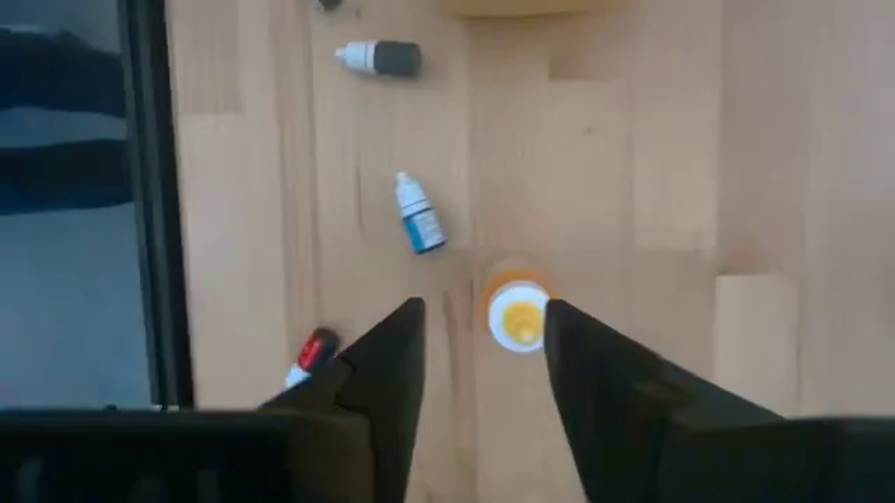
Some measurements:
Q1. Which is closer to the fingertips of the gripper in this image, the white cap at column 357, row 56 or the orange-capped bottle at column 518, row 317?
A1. orange-capped bottle

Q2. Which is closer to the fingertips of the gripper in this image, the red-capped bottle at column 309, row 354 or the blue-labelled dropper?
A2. blue-labelled dropper

